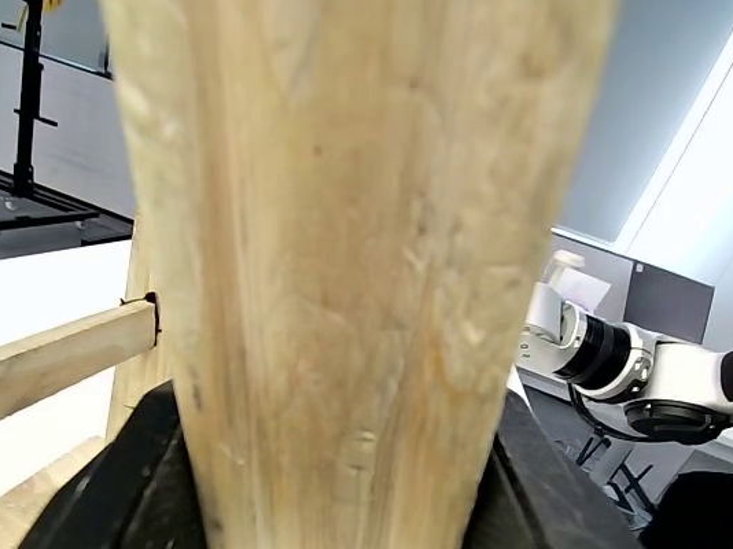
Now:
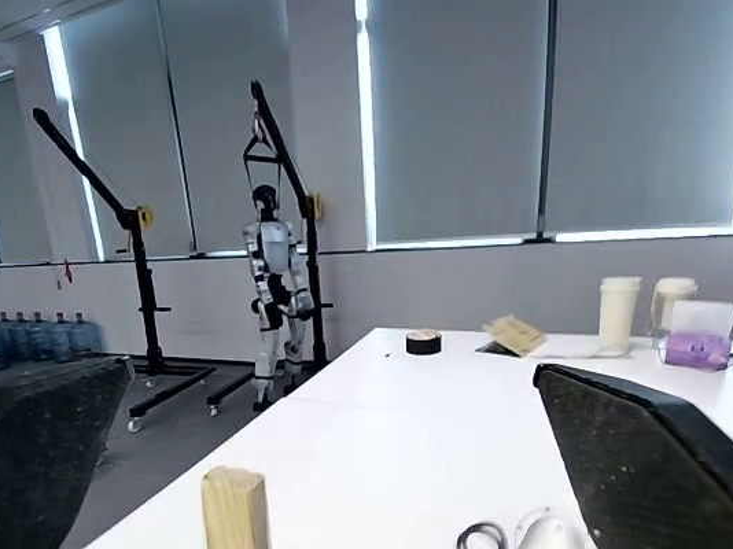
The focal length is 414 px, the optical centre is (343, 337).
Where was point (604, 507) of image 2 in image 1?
on the gripper
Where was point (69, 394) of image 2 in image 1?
on the gripper
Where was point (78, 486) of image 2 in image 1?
on the gripper
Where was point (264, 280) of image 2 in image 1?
hidden
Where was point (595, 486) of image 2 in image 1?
on the gripper
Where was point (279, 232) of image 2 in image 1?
hidden
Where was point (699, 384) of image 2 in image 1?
hidden
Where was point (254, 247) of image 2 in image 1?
hidden
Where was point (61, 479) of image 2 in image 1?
on the gripper
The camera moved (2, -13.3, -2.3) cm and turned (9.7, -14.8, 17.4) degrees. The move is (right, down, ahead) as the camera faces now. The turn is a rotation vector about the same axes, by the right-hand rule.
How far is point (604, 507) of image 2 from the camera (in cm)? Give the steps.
In image 1: it moves with the camera, so can't triangulate
Depth ≈ 7.4 cm
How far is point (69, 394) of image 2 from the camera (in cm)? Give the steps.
In image 1: it moves with the camera, so can't triangulate
Depth ≈ 7.7 cm
